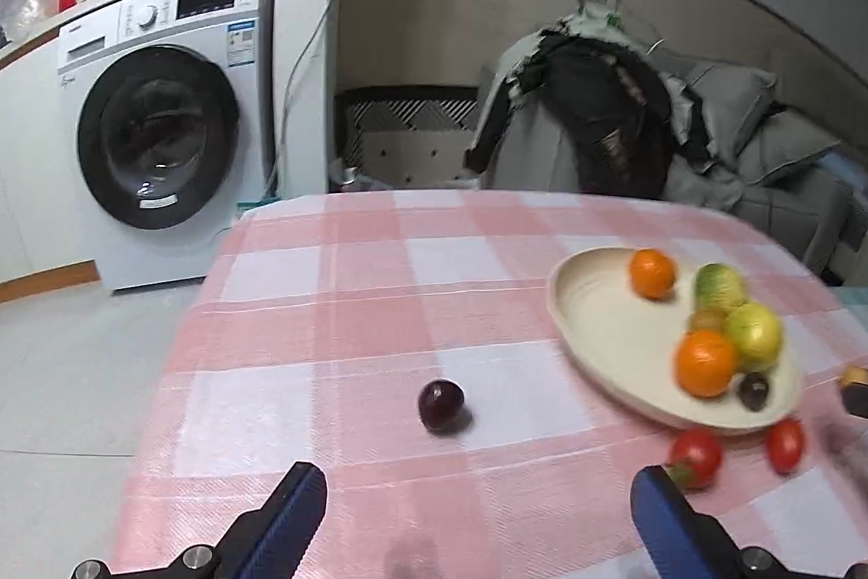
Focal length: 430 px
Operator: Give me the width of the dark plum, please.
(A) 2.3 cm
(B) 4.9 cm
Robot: (A) 2.3 cm
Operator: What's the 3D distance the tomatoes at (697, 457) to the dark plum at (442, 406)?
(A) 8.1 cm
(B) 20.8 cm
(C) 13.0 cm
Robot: (C) 13.0 cm
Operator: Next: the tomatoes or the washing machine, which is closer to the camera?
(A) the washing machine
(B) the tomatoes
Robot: (B) the tomatoes
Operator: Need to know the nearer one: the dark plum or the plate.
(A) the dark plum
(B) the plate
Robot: (A) the dark plum
